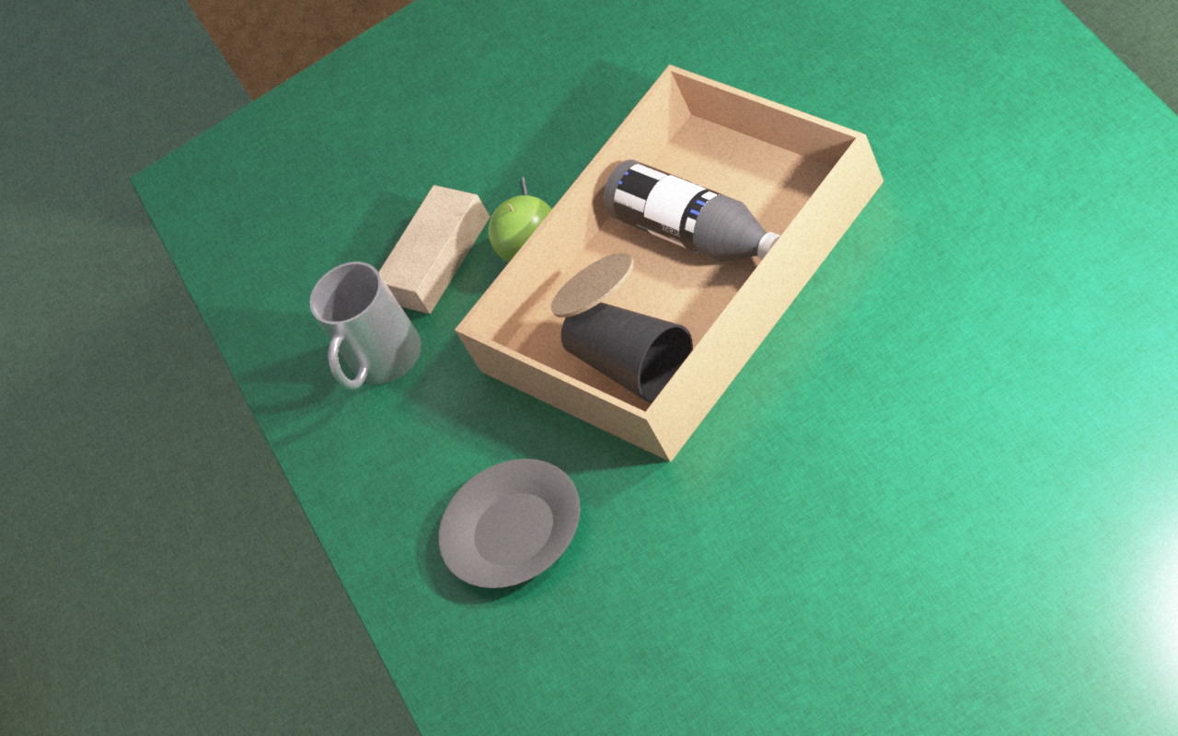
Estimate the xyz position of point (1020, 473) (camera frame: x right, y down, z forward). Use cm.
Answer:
(40.0, 9.8, 236.3)

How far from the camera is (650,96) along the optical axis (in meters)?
2.701

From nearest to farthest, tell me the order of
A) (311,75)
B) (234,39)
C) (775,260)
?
1. (775,260)
2. (311,75)
3. (234,39)

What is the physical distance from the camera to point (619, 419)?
249.9cm

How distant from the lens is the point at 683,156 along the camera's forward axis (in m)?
2.734

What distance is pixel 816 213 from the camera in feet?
8.366

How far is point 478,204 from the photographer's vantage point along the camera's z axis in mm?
2757

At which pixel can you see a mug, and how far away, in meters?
[363,326], 2.620 meters

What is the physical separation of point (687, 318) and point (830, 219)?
0.177 meters

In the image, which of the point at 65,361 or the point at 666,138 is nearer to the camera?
the point at 666,138

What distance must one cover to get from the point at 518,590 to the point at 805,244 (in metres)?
0.450

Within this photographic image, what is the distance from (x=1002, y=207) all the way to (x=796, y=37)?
14.18 inches

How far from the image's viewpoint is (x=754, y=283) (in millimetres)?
2508

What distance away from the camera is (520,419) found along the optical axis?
2601mm

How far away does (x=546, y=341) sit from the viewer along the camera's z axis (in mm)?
2647

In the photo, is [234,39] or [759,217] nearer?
[759,217]

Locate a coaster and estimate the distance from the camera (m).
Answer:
[592,284], 2.573 m

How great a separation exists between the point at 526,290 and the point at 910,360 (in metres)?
0.423

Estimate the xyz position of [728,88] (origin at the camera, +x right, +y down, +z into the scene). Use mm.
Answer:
(146, -292, 2668)
